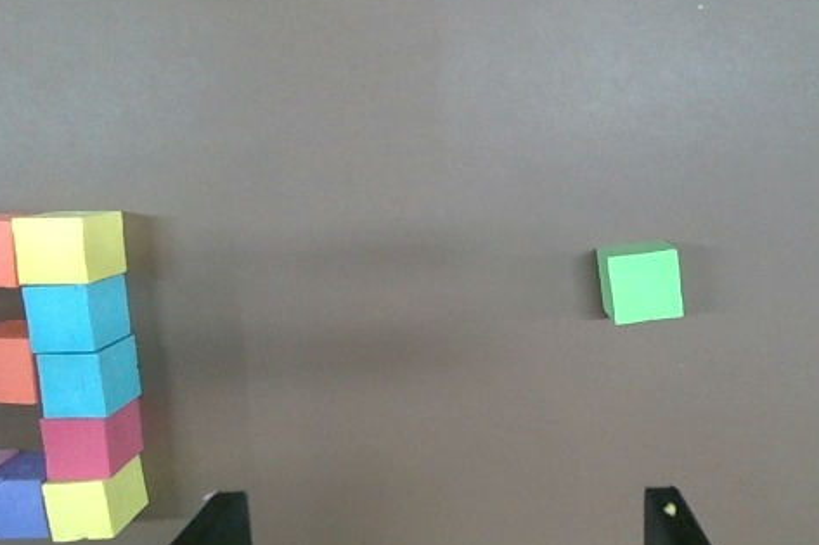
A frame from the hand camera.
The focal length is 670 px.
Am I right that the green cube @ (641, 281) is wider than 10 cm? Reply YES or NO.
NO
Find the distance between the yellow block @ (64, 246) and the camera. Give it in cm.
Around 57.2 cm.
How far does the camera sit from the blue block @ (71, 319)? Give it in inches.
About 23.0 in from the camera.
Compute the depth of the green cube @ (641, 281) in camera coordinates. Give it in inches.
It's about 22.2 in away.
